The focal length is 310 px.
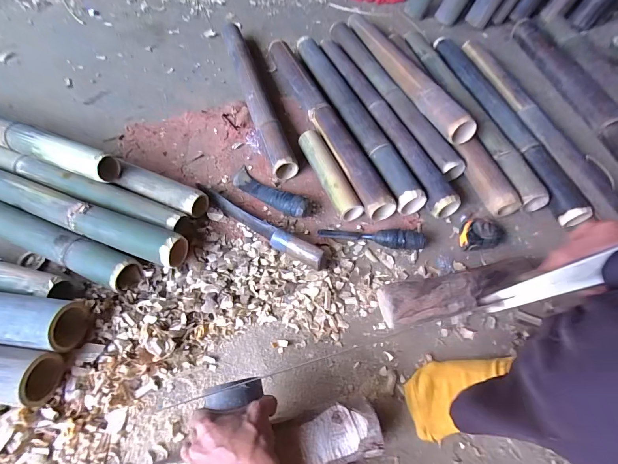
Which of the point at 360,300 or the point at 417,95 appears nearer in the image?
the point at 360,300

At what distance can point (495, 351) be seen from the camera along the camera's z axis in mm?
503

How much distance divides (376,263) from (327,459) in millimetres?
314

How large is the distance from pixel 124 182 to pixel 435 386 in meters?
0.665

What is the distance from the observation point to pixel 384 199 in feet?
1.884

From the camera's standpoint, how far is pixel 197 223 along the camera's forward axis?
615 mm

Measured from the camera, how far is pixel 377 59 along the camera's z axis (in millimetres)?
835

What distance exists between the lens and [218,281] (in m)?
0.547

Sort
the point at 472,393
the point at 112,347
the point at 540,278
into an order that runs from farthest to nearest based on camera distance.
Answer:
the point at 112,347, the point at 472,393, the point at 540,278

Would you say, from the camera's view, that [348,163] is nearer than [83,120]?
Yes

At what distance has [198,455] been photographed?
0.318 meters

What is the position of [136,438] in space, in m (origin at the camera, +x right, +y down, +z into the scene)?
(-0.243, 0.291, 0.439)

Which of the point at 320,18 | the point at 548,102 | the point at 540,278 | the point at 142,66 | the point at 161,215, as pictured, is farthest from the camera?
the point at 320,18

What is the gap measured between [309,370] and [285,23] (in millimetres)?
1161

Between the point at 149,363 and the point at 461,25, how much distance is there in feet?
3.937

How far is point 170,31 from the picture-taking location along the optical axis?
1.062 meters

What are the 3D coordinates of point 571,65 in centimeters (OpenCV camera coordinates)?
(64.6, -41.0, 76.5)

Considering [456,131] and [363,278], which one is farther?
[456,131]

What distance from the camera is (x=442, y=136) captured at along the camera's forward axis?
0.659m

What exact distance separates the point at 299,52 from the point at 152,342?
0.846 metres

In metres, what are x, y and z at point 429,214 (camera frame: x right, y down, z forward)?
(0.243, -0.036, 0.629)

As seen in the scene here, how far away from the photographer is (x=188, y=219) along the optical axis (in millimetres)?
610

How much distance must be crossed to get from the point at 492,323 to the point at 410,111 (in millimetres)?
467
